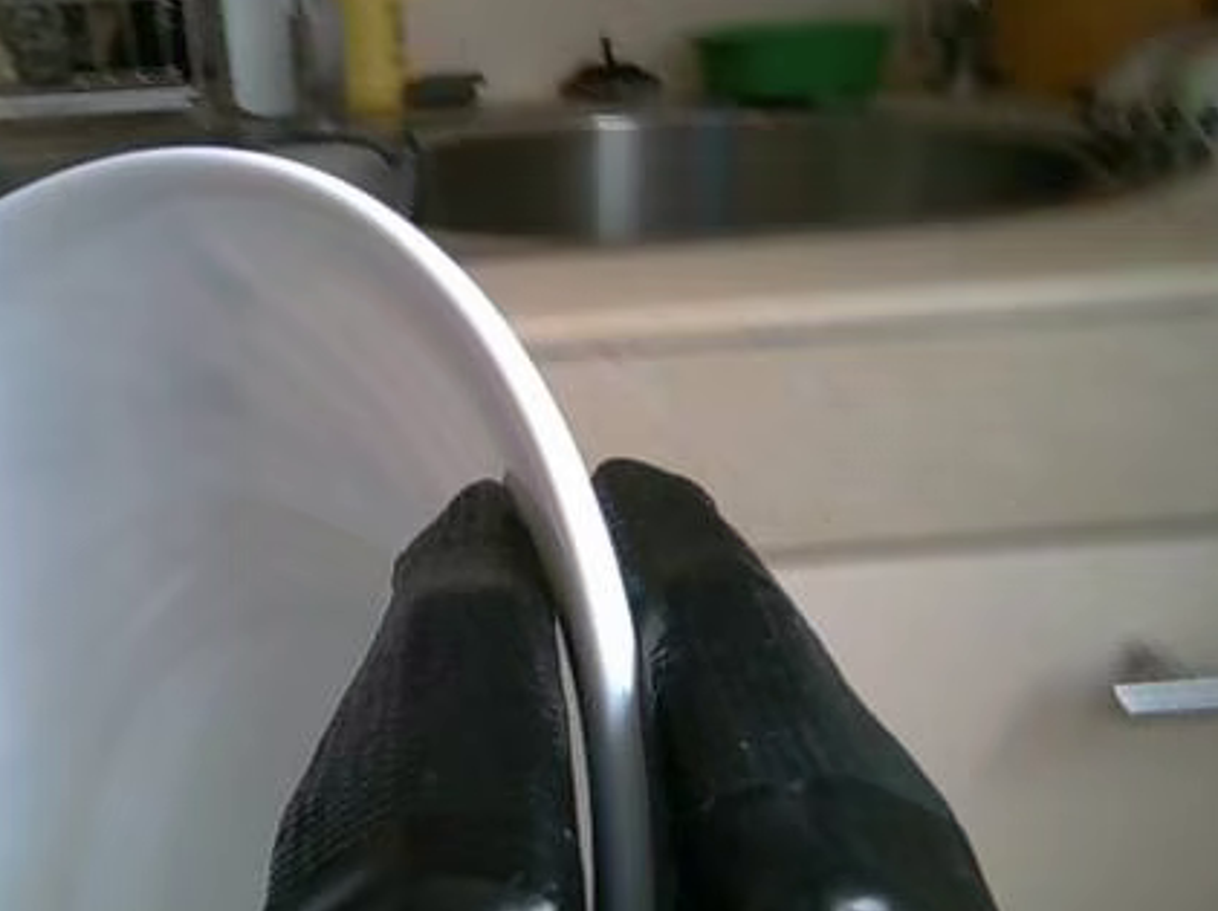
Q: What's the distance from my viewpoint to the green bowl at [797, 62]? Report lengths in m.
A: About 0.778m.
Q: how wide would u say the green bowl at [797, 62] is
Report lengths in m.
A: My estimate is 0.050m.
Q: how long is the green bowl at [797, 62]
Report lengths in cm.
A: Roughly 12.3cm at its longest.
